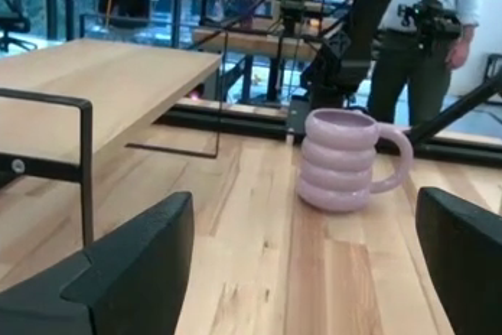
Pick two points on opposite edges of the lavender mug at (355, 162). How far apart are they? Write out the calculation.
True span ≈ 11.7 cm
Edges: (350, 211), (361, 113)
Apparent span = sqrt((361 - 350)^2 + (211 - 113)^2) = 99 px
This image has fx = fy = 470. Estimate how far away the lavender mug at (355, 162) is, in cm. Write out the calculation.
Depth = focal length * true span / apparent span = 470 * 11.7 / 99 = 55.5 cm
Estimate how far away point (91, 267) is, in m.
0.069
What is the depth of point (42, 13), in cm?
415.1
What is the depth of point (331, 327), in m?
0.363
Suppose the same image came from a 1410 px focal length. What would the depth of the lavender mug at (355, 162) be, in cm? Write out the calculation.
Depth = focal length * true span / apparent span = 1410 * 11.7 / 99 = 166.6 cm
